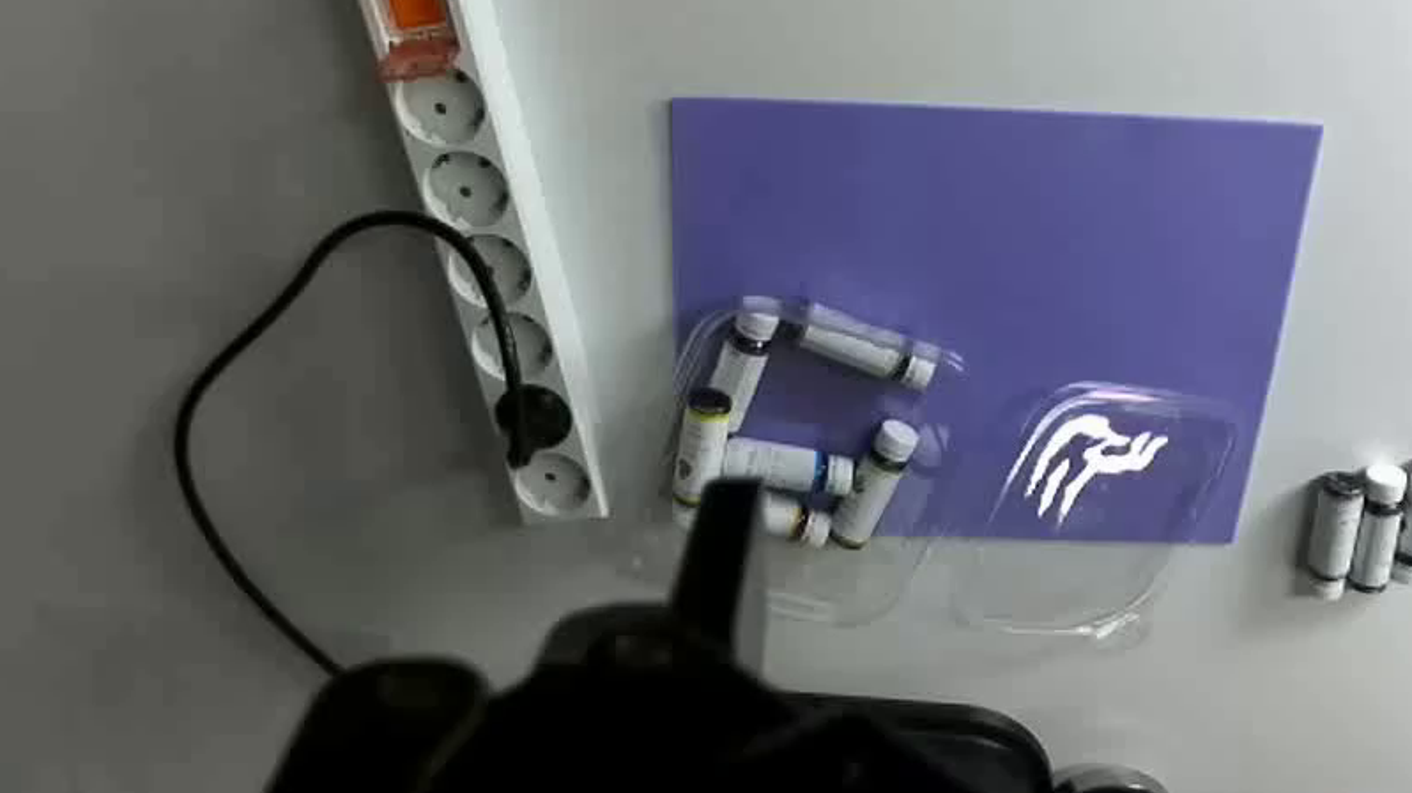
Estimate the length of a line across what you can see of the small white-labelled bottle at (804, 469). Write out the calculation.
True size ≈ 7.4 cm
Edges: (722, 456), (855, 478)
Size in the image = √((855 - 722)² + (478 - 456)²) = 135 px
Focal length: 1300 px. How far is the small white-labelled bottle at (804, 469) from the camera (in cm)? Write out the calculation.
Distance from the camera = focal length × true size / size in the image = 1300 × 7.4 / 135 = 71.3 cm
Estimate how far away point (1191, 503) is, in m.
0.76
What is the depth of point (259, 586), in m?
0.77
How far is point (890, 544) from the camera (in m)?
0.77
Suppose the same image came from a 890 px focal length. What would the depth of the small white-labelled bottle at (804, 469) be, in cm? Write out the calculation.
Distance from the camera = focal length × true size / size in the image = 890 × 7.4 / 135 = 48.8 cm
